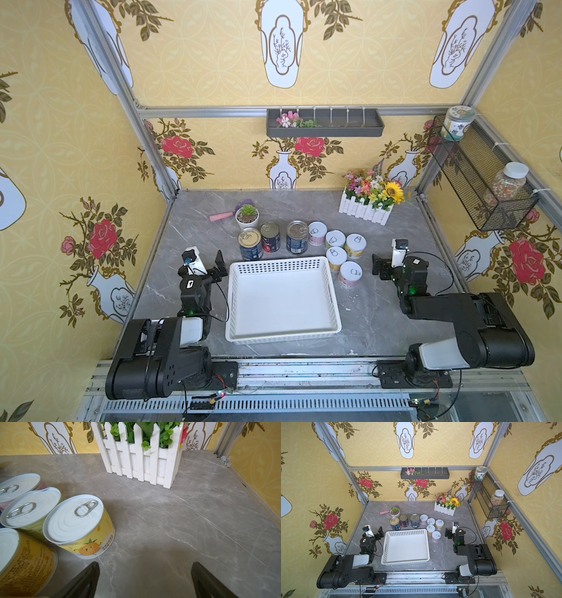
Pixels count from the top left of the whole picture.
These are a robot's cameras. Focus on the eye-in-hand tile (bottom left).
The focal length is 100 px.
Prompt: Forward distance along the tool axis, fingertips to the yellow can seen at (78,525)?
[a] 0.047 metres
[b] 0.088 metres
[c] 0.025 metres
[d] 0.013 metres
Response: a

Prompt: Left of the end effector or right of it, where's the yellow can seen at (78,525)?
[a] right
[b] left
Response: b

